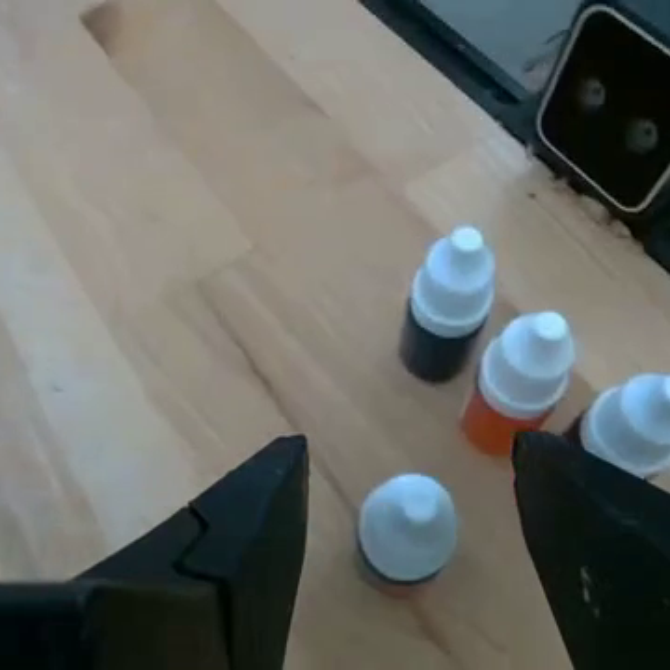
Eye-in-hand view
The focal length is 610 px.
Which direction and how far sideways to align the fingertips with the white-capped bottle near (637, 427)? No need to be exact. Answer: right 4 cm
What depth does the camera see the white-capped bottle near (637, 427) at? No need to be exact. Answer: roughly 11 cm
